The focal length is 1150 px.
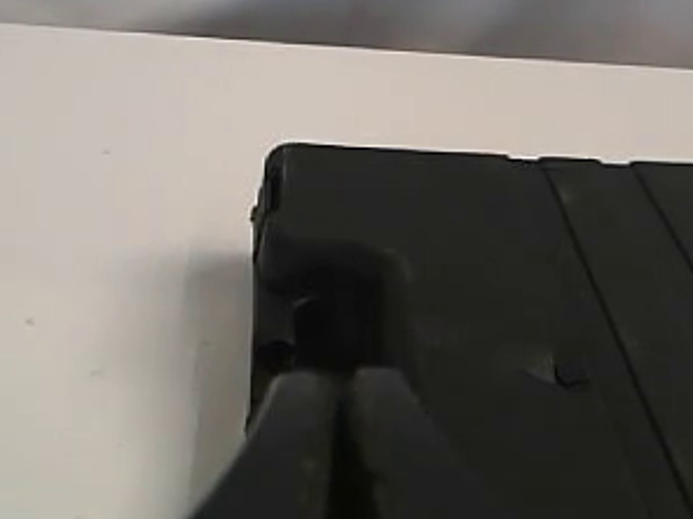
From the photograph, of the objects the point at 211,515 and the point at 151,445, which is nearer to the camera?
the point at 211,515

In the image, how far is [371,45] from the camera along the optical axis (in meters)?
0.904

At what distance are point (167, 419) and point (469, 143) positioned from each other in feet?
0.829

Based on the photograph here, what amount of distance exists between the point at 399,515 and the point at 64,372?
347 mm

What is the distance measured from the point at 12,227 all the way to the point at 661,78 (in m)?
0.388

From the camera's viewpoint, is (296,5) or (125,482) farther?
(296,5)

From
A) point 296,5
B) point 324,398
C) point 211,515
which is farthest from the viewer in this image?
point 296,5

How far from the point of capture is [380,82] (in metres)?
0.640

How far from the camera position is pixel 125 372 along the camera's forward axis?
0.420 meters

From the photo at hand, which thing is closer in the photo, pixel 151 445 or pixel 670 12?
pixel 151 445

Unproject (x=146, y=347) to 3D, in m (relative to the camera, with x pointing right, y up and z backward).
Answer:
(-0.075, -0.033, -0.433)

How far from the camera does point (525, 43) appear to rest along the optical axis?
35.73 inches

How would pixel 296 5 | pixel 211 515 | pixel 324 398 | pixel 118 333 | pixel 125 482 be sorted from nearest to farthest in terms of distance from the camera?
pixel 211 515 → pixel 324 398 → pixel 125 482 → pixel 118 333 → pixel 296 5

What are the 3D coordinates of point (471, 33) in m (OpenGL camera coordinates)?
(0.099, 0.178, -0.900)

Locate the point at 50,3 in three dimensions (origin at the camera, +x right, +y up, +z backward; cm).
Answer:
(-23.6, 20.4, -90.6)

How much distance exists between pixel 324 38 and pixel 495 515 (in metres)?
0.834

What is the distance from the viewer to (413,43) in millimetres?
903

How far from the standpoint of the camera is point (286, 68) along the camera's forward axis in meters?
0.648

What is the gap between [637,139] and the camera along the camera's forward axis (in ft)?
1.995

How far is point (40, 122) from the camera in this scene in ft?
1.869

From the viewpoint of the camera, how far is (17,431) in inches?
15.38

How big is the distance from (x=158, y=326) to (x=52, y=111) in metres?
0.188

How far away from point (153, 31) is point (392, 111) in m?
0.357
